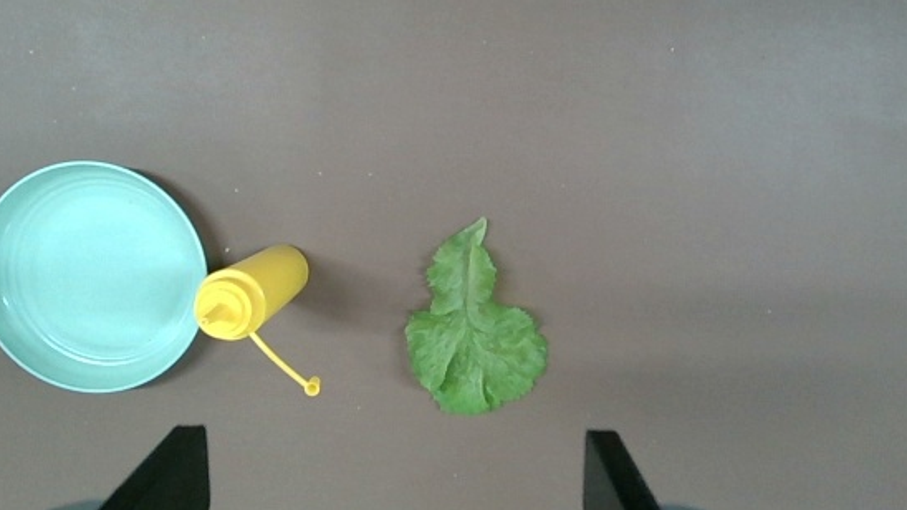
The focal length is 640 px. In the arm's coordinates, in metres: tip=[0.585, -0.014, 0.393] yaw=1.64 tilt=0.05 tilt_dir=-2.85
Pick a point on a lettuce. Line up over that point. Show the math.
Lettuce: at (474, 338)
Spot straight below the gripper: (433, 250)
Offset right in the image ≈ 0.034 m
Offset up in the image ≈ -0.076 m
Image right, in the arm's axes = (cos(yaw), sin(yaw)) = (cos(1.64), sin(1.64)) = (-0.069, 0.998)
Image up, in the arm's axes = (-sin(yaw), cos(yaw)) = (-0.998, -0.069)
Move = offset right * image right + offset up * image up = 0.034 * (-0.069, 0.998) + (-0.076) * (-0.998, -0.069) = (0.074, 0.039) m
Target = tip + move = (0.585, -0.014) + (0.074, 0.039) = (0.659, 0.025) m
Distance to move = sqrt(0.074^2 + 0.039^2) = 0.084 m
Lined up to begin with (within 0.02 m)? 0.084 >= 0.02, so no
